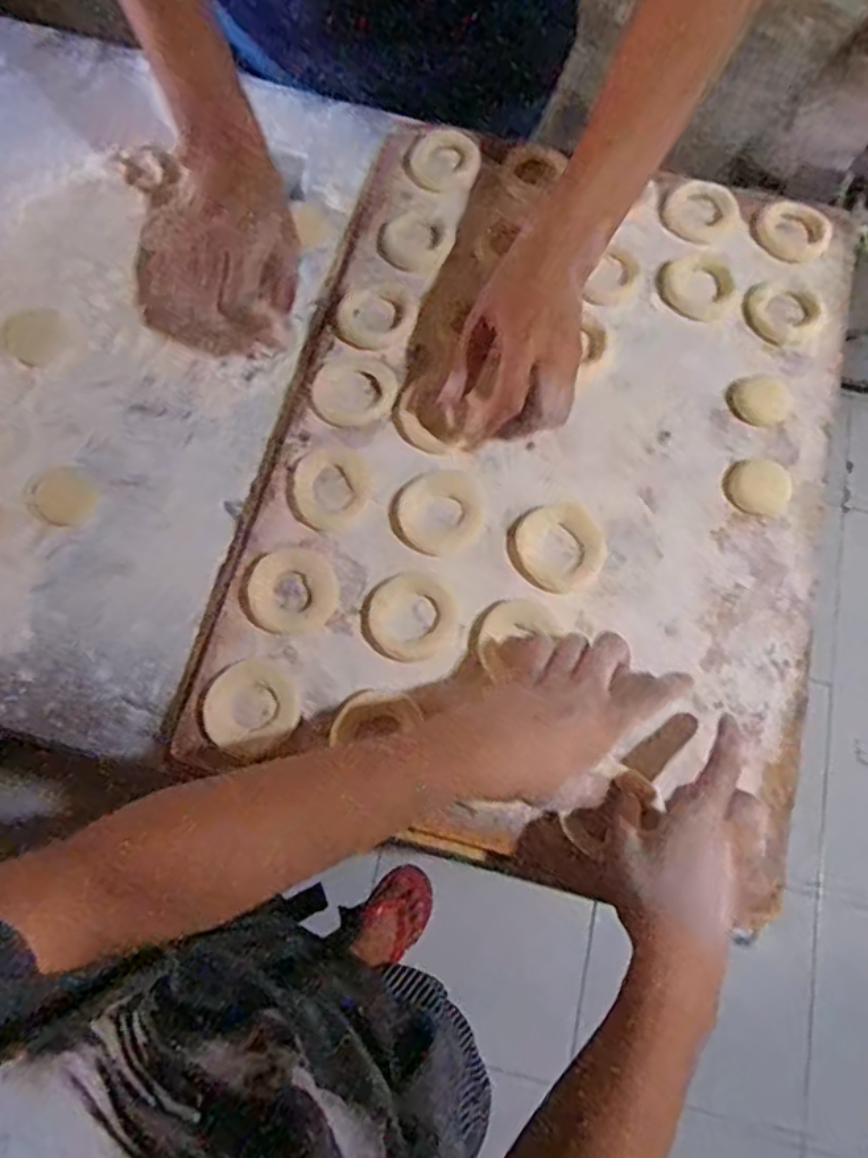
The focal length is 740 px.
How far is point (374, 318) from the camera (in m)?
0.610
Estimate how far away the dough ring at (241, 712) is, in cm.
50.8
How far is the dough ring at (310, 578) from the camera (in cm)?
53.6
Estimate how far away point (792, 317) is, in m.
0.617
